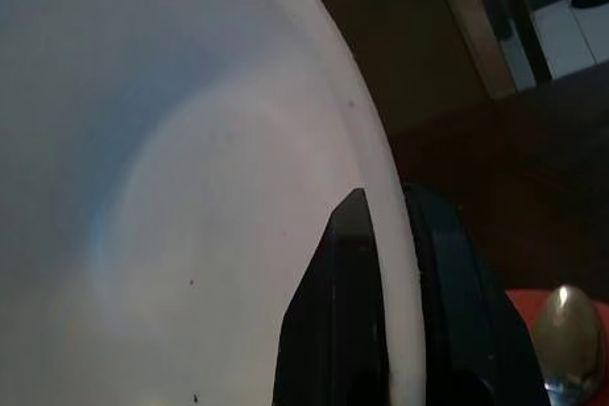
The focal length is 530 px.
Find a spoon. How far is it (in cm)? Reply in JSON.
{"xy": [567, 332], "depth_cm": 26.0}
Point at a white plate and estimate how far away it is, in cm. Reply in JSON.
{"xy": [148, 127], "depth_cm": 14.4}
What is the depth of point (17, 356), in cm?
14.3
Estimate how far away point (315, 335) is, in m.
0.066
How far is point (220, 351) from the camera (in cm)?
13.2
